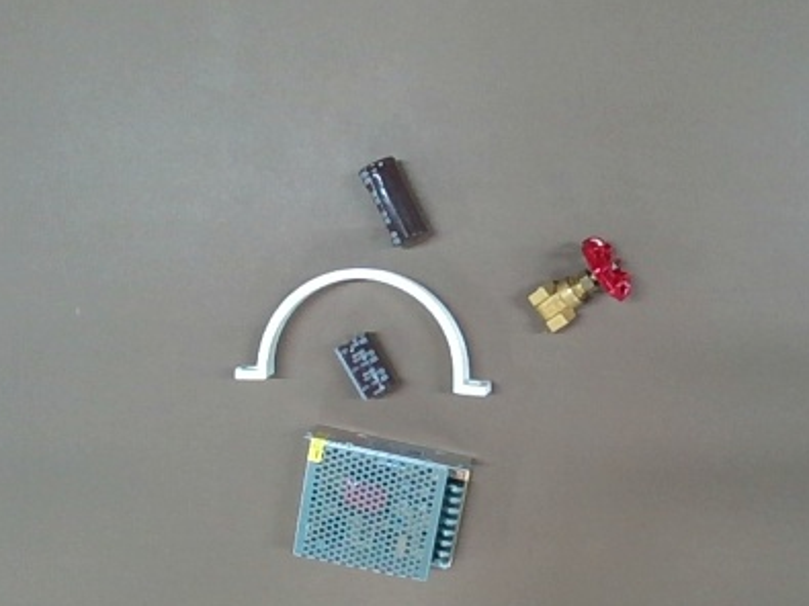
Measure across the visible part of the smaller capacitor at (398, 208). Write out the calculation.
Actual size ≈ 6.4 cm
Endpoints: (376, 163), (415, 242)
Size in pixels = √((415 - 376)² + (242 - 163)²) = 88 px
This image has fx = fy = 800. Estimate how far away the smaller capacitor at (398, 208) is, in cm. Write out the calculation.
Depth = focal length × actual size / size in pixels = 800 × 6.4 / 88 = 58.2 cm
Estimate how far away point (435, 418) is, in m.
0.64
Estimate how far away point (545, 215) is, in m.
0.61
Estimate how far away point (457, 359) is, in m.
0.61
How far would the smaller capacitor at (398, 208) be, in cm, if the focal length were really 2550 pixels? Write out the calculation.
Depth = focal length × actual size / size in pixels = 2550 × 6.4 / 88 = 185.5 cm
